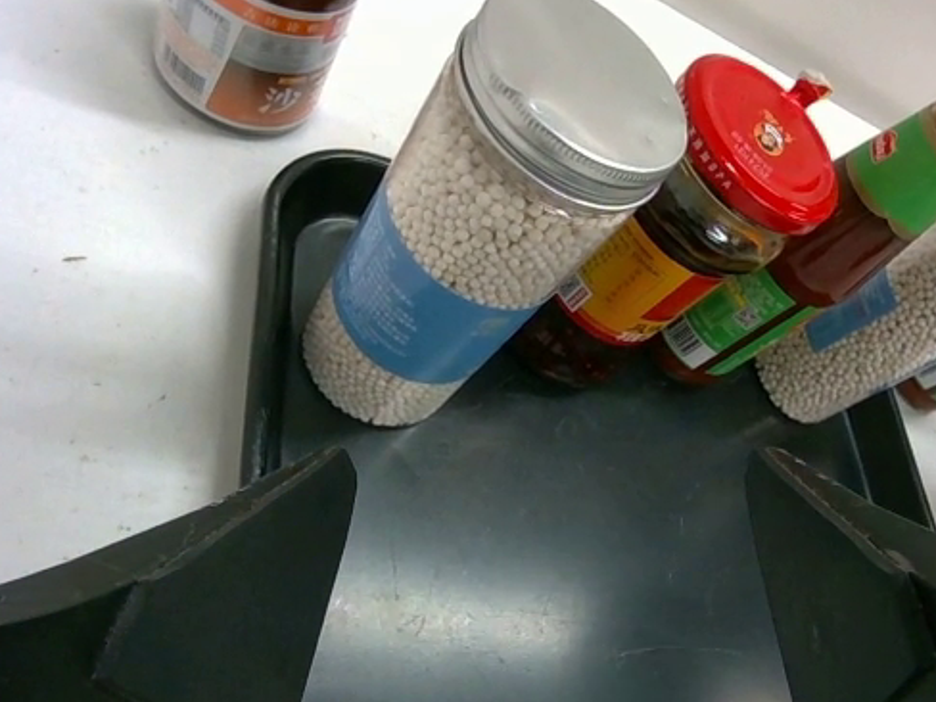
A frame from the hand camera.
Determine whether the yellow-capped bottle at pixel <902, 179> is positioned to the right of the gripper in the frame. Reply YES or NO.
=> YES
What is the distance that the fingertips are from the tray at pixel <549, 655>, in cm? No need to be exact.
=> approx. 15 centimeters
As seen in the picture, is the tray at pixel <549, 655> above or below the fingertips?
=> below
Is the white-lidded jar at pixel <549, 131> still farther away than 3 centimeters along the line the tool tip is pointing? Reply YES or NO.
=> YES
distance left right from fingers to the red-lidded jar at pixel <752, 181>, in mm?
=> 58 millimeters right
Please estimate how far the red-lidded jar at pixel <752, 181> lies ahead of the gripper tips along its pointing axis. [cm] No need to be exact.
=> approx. 10 centimeters
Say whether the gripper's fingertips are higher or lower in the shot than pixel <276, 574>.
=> higher
